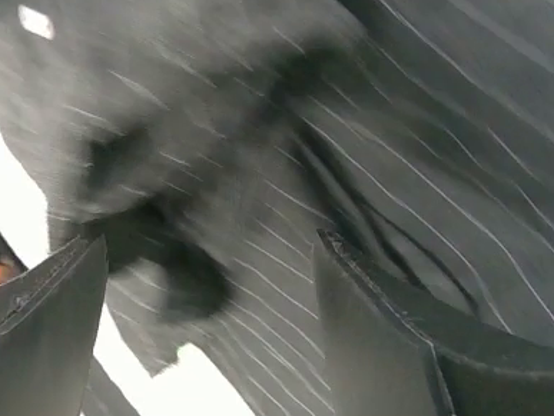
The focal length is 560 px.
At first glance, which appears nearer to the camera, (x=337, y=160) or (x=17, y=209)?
(x=337, y=160)

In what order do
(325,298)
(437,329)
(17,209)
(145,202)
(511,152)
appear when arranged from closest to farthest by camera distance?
1. (437,329)
2. (325,298)
3. (511,152)
4. (145,202)
5. (17,209)

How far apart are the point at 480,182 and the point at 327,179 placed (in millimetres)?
49

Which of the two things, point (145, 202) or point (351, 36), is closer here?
point (351, 36)

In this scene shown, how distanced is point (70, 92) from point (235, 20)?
0.089 m

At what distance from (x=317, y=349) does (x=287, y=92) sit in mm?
110

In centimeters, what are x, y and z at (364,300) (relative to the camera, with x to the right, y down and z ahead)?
(1.5, 1.6, 10.2)

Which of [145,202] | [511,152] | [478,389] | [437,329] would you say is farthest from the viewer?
[145,202]

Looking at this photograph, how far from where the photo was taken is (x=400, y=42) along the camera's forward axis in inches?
6.58

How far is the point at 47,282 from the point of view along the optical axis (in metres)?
0.101

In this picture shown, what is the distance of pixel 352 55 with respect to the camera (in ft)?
0.570

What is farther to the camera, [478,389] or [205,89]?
[205,89]

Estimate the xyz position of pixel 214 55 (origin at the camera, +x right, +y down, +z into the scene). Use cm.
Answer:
(-2.0, -4.9, 17.5)

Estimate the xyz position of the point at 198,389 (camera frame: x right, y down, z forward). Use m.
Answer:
(-0.049, 0.111, 0.347)

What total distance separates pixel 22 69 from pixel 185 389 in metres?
0.220

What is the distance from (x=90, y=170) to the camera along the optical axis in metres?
0.212

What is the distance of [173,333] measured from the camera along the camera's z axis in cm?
23.7

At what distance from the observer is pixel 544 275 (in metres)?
0.170

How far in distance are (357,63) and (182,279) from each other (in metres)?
0.107

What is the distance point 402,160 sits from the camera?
18.3 cm

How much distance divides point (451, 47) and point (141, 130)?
10.7 cm

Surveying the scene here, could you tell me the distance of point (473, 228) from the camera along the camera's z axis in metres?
0.178

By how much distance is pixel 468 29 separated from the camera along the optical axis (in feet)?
0.502
